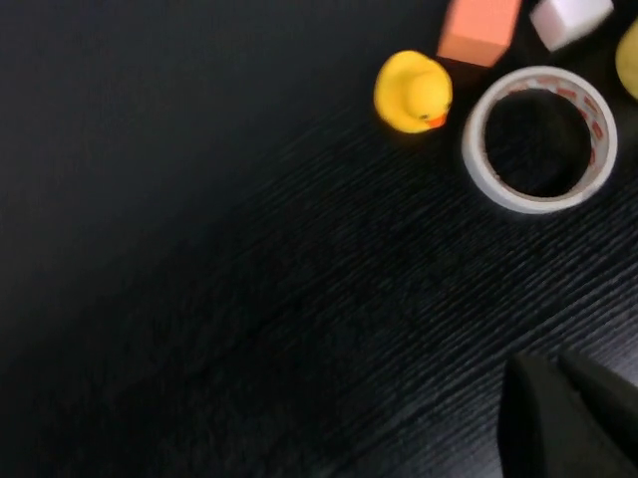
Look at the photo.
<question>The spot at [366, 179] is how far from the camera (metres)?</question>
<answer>0.415 m</answer>
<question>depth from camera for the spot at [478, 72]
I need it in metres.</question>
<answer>0.428 m</answer>
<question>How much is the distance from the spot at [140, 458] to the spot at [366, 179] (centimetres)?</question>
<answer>23.3 cm</answer>
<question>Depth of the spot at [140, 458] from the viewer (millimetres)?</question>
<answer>386 mm</answer>
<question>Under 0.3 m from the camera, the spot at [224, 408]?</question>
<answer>no</answer>
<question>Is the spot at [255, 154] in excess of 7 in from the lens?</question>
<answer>yes</answer>
